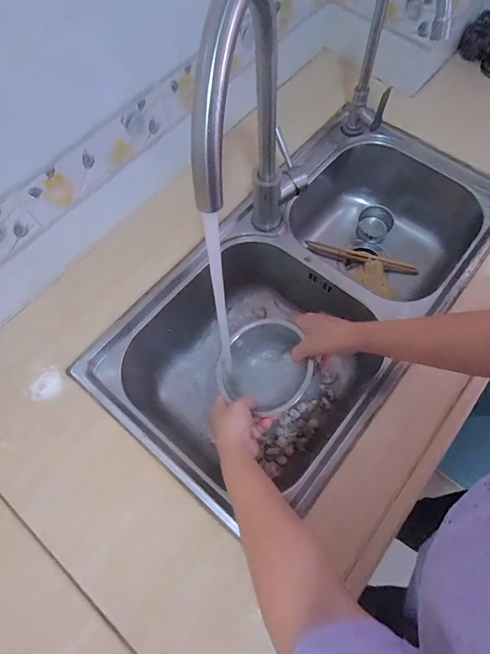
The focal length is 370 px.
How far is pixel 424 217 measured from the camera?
2.411 ft

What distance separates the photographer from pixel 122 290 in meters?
0.61

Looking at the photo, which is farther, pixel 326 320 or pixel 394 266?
pixel 394 266

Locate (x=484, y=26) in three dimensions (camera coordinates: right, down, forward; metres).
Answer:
(0.448, -0.560, 0.674)

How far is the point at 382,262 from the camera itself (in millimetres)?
747

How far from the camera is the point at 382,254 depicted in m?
0.78

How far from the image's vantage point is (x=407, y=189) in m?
0.72

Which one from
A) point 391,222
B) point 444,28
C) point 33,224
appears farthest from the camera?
point 391,222

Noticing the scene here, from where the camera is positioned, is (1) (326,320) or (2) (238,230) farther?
(2) (238,230)

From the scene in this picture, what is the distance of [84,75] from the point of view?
0.96 meters

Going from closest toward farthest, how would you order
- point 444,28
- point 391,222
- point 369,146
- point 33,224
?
point 444,28
point 33,224
point 369,146
point 391,222

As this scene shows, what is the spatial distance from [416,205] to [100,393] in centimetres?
67.1

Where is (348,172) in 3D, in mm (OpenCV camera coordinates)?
(208, -309, 732)

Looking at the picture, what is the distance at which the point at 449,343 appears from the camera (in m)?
0.41

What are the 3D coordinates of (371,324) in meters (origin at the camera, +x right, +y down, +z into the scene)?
(0.160, -0.004, 0.459)

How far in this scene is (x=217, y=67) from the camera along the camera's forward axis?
259 mm

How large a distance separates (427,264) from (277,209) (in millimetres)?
359

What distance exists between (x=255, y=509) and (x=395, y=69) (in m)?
0.83

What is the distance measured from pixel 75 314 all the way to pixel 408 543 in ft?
2.95

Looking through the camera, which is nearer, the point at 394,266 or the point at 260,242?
the point at 260,242

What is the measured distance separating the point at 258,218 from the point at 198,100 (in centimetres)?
35.4

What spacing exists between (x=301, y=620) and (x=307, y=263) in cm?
46.2

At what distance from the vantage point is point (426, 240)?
75.0 cm
